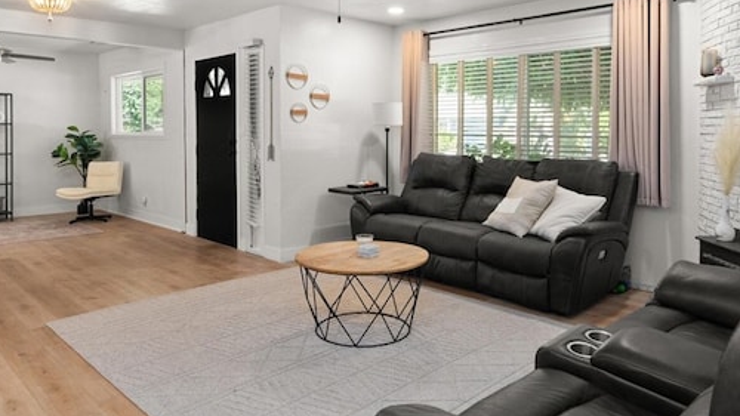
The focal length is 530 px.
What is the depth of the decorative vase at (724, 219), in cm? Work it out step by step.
Opposite edges: (725, 194), (725, 241)
Real size ≈ 29.1 cm
Size in the image = 241 - 194 = 47 px
Depth = focal length · real size / size in the image = 530 · 29.1 / 47 = 328.1 cm
